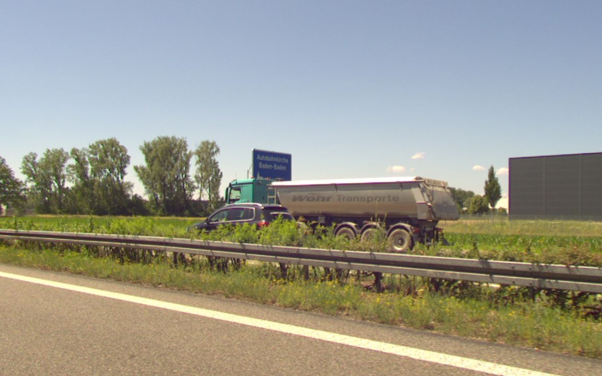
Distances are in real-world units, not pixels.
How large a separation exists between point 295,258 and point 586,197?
7391 cm

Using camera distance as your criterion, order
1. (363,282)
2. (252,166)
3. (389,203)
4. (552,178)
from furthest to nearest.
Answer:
(552,178), (252,166), (389,203), (363,282)

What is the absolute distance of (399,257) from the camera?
8.33m

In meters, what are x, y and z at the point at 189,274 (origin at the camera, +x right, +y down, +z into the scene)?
(-2.31, 1.76, 11.40)

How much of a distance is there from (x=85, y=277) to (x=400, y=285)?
6723mm

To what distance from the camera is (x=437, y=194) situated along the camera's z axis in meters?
20.9

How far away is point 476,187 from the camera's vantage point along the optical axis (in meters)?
20.3

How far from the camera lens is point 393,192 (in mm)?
22108

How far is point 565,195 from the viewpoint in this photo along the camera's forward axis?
74.9 metres

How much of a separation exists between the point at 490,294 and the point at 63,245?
1201 centimetres

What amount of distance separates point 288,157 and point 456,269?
33856 mm

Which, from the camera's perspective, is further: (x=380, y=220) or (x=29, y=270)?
(x=29, y=270)

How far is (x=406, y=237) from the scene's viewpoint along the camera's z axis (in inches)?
336

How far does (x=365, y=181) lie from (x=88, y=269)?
1292cm

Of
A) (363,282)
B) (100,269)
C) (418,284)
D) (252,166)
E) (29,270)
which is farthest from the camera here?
(252,166)

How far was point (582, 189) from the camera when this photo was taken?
73501 mm

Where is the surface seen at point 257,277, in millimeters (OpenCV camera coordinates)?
(-869, 1747, 11024)

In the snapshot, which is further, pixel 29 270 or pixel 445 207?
pixel 445 207

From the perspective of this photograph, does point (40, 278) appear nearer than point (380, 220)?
No

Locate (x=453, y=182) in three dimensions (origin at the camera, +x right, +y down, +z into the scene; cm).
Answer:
(565, -18, 2035)

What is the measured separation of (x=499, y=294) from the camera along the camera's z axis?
304 inches

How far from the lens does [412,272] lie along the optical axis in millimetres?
8214

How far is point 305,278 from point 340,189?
1358cm
